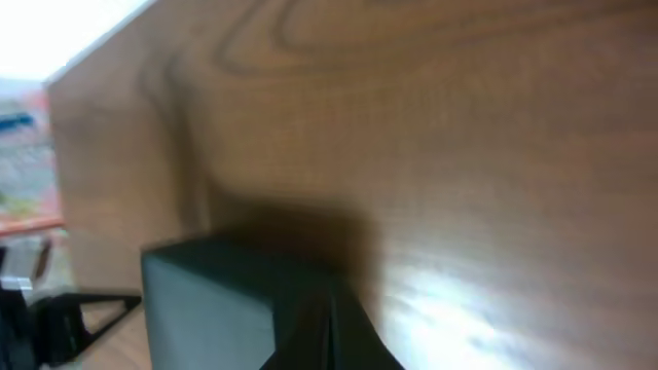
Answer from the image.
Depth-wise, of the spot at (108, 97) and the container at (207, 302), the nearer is the container at (207, 302).
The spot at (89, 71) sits 58.8 cm from the camera.
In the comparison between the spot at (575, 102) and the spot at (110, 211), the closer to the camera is the spot at (575, 102).
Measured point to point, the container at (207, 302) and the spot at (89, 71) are 55.0 cm apart.
